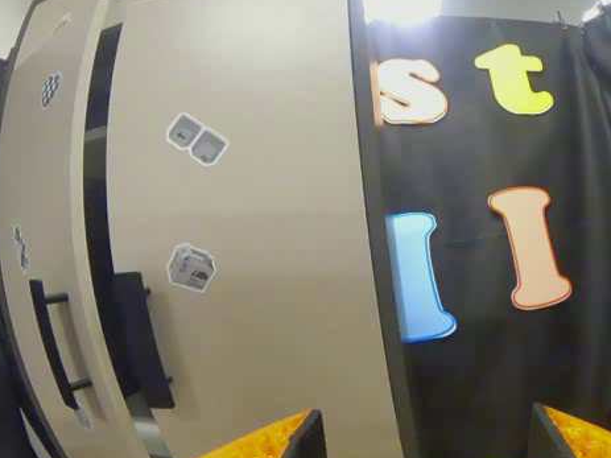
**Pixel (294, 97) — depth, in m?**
It's roughly 0.360 m from the lens.

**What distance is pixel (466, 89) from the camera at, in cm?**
That's 97.3 cm.

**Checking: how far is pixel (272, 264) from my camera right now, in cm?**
Pixel (272, 264) sits about 36.2 cm away.

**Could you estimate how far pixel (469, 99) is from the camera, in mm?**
Close to 962 mm.

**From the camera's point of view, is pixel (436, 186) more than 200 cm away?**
No.

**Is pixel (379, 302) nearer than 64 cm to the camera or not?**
Yes.

